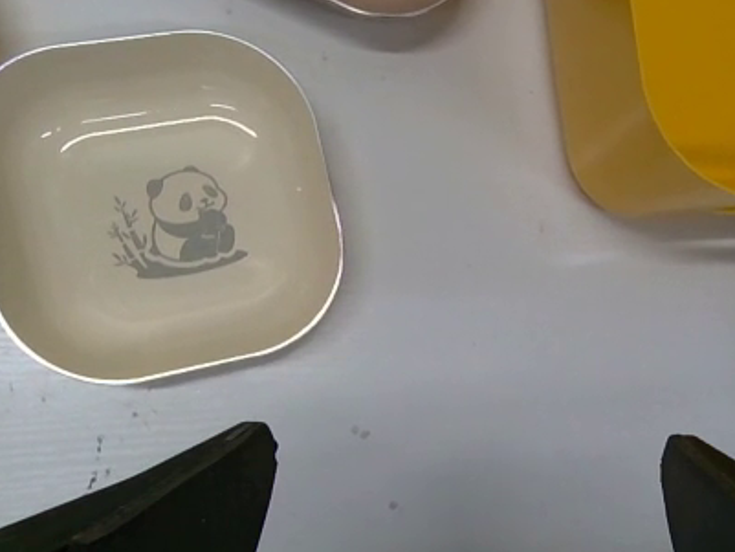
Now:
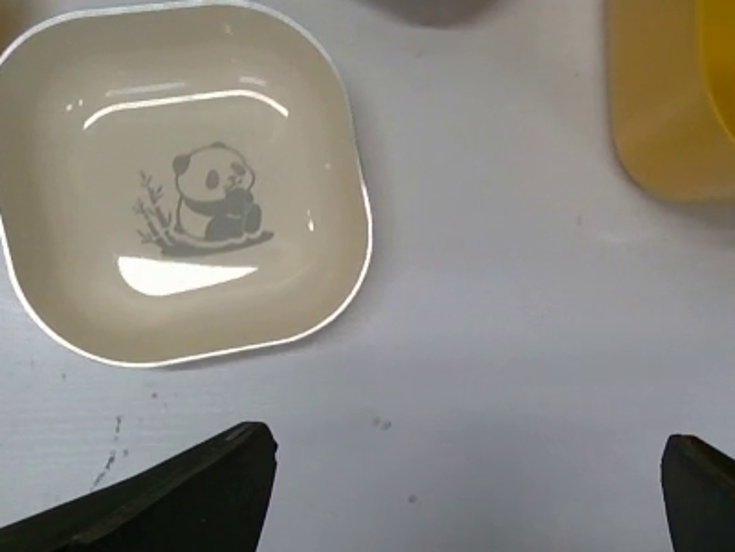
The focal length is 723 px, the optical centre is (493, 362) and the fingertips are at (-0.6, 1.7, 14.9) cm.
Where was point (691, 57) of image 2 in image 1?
[632, 70]
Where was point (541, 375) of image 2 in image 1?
[512, 384]
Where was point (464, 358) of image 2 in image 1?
[437, 367]
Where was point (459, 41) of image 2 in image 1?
[418, 64]
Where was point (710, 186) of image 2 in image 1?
[661, 196]
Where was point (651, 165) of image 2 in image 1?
[606, 183]
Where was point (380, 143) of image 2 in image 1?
[347, 165]
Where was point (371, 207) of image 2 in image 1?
[341, 225]
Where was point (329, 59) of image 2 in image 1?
[296, 84]
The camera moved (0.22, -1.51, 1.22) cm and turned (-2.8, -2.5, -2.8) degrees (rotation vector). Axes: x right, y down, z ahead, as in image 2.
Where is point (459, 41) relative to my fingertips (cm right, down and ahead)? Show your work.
Match in image 1: (418, 64)
Lens distortion: small, but there's too little parallax to triangulate reliably
Depth by eye ≈ 34.9 cm
Right of the camera = (x − centre x) × depth / focal length = (459 − 493) × 34.9 / 723 = -1.6 cm
Down from the camera = (y − centre y) × depth / focal length = (41 − 362) × 34.9 / 723 = -15.5 cm
Offset = (right, down, depth) − fingertips = (-1.6, -15.5, 34.9) − (-0.6, 1.7, 14.9) = (-1.0, -17.2, 20.0) cm
Would the fingertips close on that exact spot? no
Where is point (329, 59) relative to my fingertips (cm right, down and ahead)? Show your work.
Match in image 1: (296, 84)
Lens distortion: small
Without the rotation = (296, 84) rotated by (2.8, 2.5, 2.8) degrees = (341, 37)
Parallax in y = 37 − 59 = -22 px
Pixels from centre = 37 − 362 = -325 px
Depth = (focal length × move down − pixels from centre × move ahead) / parallax = (723 × (-1.51) − (-325) × 1.22) / (-22) = (-1091.73 − (-396.5)) / (-22) = -695.23 / (-22) = 31.6 cm
Right of the camera = (x − centre x) × depth / focal length = (329 − 493) × 31.6 / 723 = -7.2 cm
Down from the camera = (y − centre y) × depth / focal length = (59 − 362) × 31.6 / 723 = -13.2 cm
Offset = (right, down, depth) − fingertips = (-7.2, -13.2, 31.6) − (-0.6, 1.7, 14.9) = (-6.6, -14.9, 16.7) cm
Would the fingertips close on that exact spot? no
